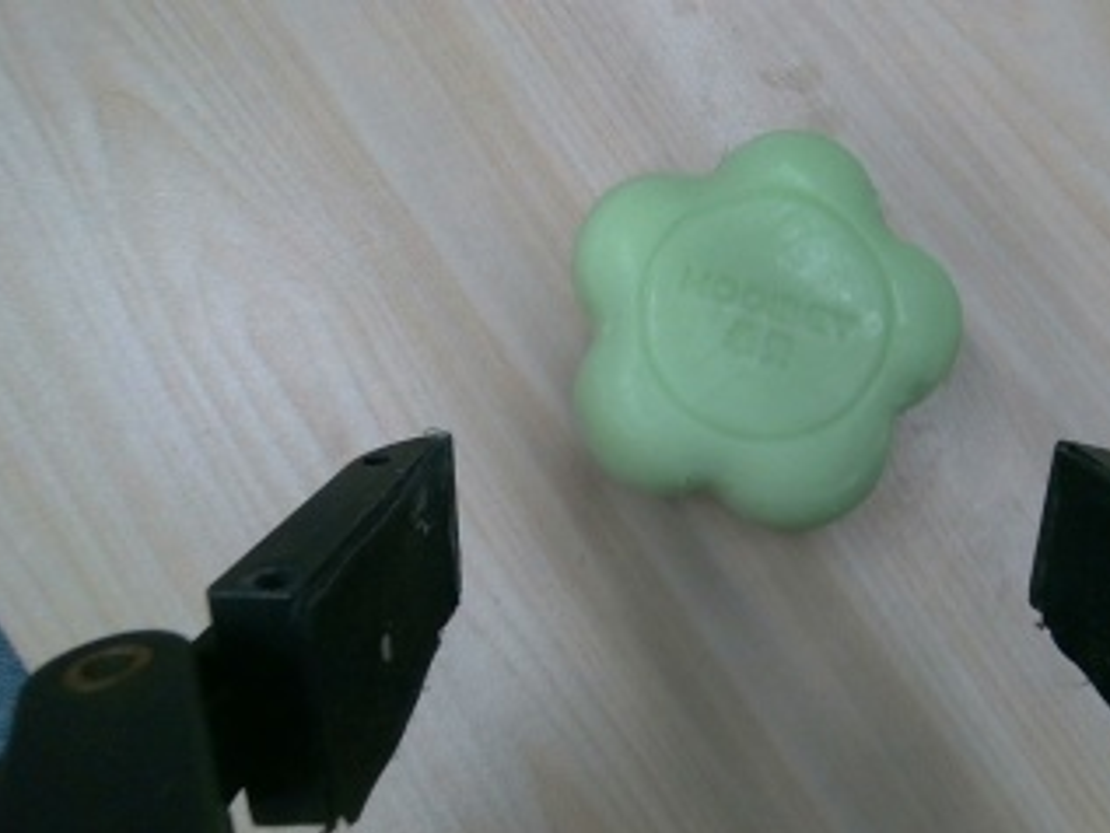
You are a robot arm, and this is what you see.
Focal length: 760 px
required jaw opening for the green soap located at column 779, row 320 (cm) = 5.7
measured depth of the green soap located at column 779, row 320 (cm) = 11.6
